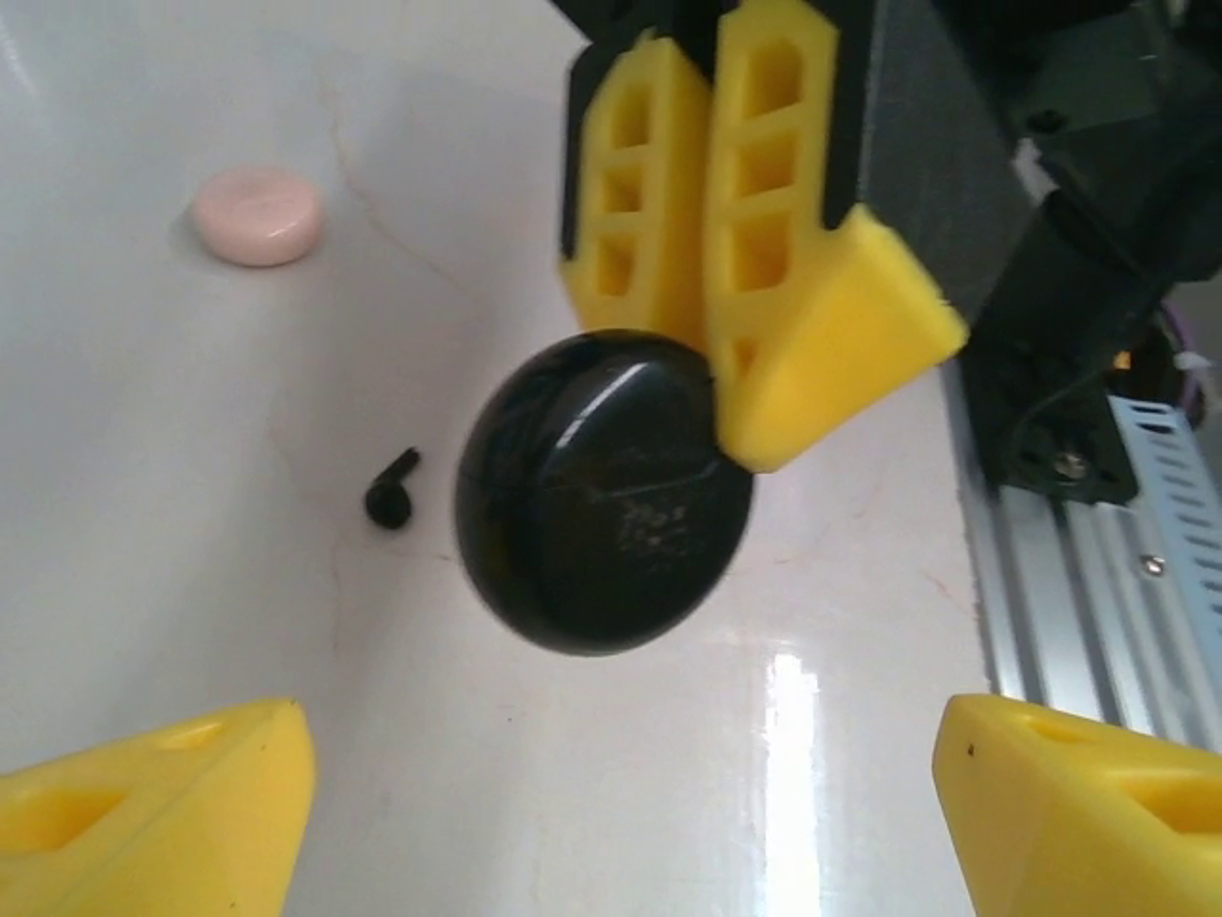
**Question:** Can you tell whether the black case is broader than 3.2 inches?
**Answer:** No

